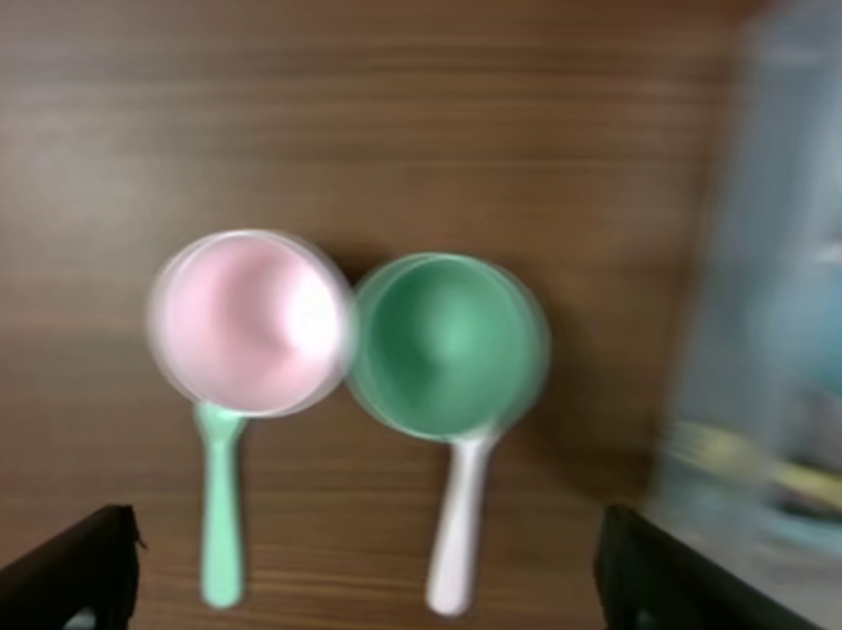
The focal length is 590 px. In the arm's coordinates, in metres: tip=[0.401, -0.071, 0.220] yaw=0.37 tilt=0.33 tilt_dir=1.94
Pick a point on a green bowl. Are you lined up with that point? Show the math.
Green bowl: at (449, 370)
Where the gripper would land: (368, 353)
Error right in the picture ≈ 0.043 m
Error up in the picture ≈ -0.017 m
Picture right, in the arm's axes = (cos(yaw), sin(yaw)) = (cos(0.37), sin(0.37)) = (0.932, 0.362)
Picture up, in the arm's axes = (-sin(yaw), cos(yaw)) = (-0.362, 0.932)
Move = error right * picture right + error up * picture up = 0.043 * (0.932, 0.362) + (-0.017) * (-0.362, 0.932) = (0.046, 0.000) m
Target = tip + move = (0.401, -0.071) + (0.046, 0.000) = (0.447, -0.071) m
Length of the move = sqrt(0.046^2 + 0.000^2) = 0.046 m
Lined up (within 0.02 m)? 0.046 >= 0.02, so no
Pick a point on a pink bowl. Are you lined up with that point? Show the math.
Pink bowl: at (252, 295)
Where the gripper would land: (368, 353)
Error right in the picture ≈ -0.064 m
Error up in the picture ≈ 0.022 m
Picture right, in the arm's axes = (cos(yaw), sin(yaw)) = (cos(0.37), sin(0.37)) = (0.932, 0.362)
Picture up, in the arm's axes = (-sin(yaw), cos(yaw)) = (-0.362, 0.932)
Move = error right * picture right + error up * picture up = -0.064 * (0.932, 0.362) + 0.022 * (-0.362, 0.932) = (-0.068, -0.003) m
Target = tip + move = (0.401, -0.071) + (-0.068, -0.003) = (0.333, -0.074) m
Length of the move = sqrt((-0.068)^2 + (-0.003)^2) = 0.068 m
Lined up (within 0.02 m)? 0.068 >= 0.02, so no
